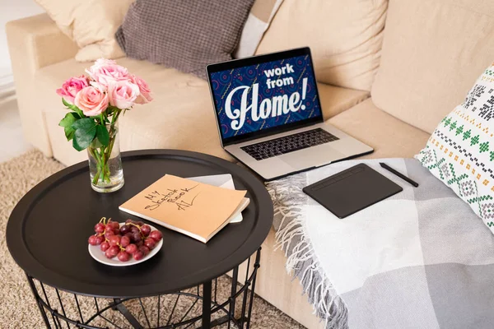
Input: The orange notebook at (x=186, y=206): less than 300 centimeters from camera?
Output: yes
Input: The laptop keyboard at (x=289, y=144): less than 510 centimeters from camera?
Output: yes
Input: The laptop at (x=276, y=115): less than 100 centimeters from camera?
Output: no
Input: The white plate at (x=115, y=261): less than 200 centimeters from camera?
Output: yes
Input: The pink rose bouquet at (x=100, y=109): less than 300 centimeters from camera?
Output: yes
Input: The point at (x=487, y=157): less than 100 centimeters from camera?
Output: no
